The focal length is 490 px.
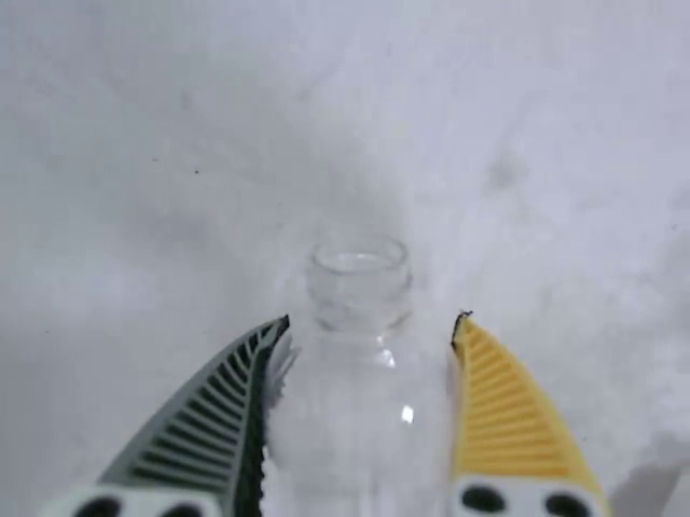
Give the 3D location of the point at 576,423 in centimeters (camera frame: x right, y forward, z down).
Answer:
(7.6, 16.1, 5.4)

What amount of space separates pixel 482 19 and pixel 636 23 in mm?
47

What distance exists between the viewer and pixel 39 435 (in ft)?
0.49

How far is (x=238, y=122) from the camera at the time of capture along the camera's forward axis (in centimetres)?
14.1

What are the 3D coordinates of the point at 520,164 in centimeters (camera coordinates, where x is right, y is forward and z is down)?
(5.3, 14.9, -2.9)

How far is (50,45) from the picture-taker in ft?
0.44

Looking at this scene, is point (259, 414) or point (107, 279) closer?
point (259, 414)

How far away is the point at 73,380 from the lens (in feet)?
0.48

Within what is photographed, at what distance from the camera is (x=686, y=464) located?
16.6cm

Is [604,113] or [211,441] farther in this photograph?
[604,113]

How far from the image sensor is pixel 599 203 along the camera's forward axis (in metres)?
0.15

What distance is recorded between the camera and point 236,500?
0.08 m

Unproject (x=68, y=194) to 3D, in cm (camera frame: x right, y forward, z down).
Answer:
(-8.0, 14.1, -1.9)

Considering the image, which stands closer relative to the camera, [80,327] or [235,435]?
[235,435]

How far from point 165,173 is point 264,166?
0.03 metres

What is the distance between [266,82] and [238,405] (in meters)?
0.09

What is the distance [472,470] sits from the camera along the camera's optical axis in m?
0.08

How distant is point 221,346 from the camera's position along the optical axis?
14.9 centimetres

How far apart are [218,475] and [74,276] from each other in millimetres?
92

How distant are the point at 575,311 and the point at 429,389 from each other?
0.05 meters
